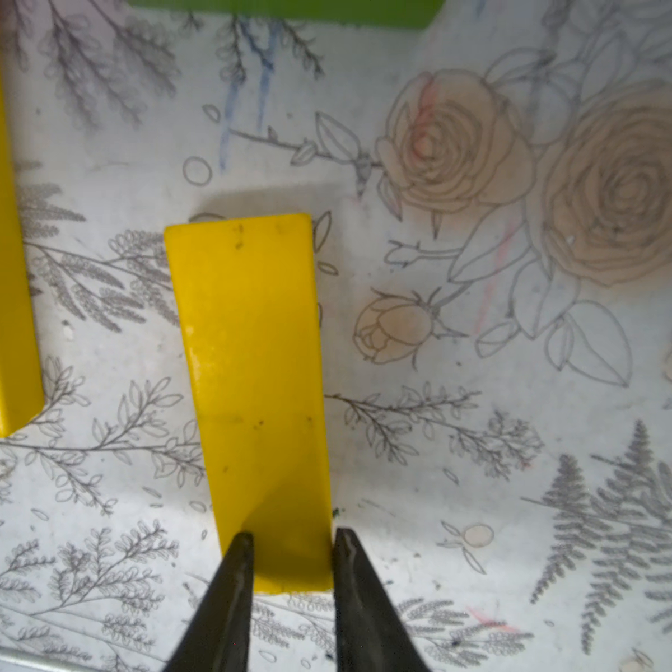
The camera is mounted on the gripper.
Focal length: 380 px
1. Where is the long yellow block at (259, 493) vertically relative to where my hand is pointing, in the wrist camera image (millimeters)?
You need 17 mm up.
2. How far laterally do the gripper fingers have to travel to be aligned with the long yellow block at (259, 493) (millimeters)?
Around 9 mm left.
